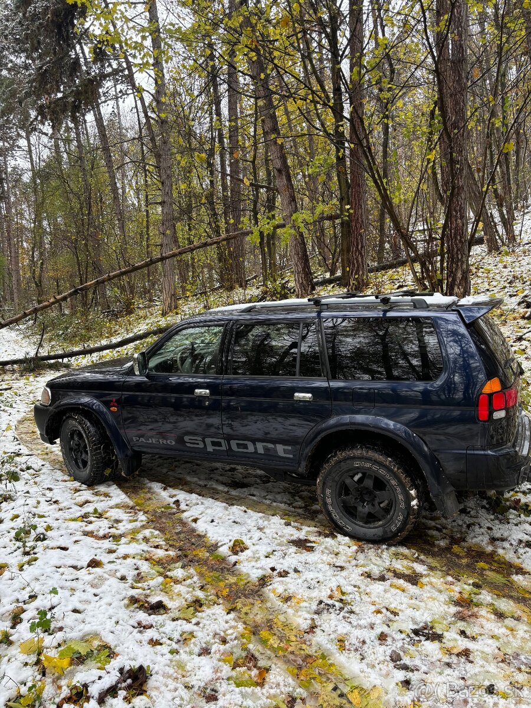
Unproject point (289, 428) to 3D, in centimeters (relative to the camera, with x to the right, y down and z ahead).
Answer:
(20, 62, 360)

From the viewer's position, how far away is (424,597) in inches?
110

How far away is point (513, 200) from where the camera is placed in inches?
540

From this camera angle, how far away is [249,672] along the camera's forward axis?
7.61ft

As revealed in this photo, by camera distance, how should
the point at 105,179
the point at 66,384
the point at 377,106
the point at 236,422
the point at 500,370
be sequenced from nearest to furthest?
1. the point at 500,370
2. the point at 236,422
3. the point at 66,384
4. the point at 377,106
5. the point at 105,179

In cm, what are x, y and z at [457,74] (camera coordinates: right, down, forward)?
(277, -404, 629)

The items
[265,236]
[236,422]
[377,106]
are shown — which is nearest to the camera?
[236,422]

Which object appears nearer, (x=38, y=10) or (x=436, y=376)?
(x=436, y=376)

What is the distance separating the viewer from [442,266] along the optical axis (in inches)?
255

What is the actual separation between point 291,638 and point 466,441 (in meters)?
1.67

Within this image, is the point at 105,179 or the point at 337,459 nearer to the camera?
the point at 337,459

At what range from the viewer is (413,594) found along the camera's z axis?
283 cm

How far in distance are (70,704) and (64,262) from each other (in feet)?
88.1

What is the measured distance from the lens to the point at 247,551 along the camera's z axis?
11.1ft

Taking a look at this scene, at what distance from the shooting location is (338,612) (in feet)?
8.92

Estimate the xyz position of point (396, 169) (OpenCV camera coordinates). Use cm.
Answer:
(234, -330, 779)

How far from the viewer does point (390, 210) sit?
233 inches

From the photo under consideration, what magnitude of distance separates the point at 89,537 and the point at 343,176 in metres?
9.15

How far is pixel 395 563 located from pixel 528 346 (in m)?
4.83

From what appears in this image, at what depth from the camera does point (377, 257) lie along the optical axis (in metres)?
14.1

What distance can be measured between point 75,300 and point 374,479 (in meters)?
28.2

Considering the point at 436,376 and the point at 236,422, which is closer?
the point at 436,376

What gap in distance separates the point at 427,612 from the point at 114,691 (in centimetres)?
183
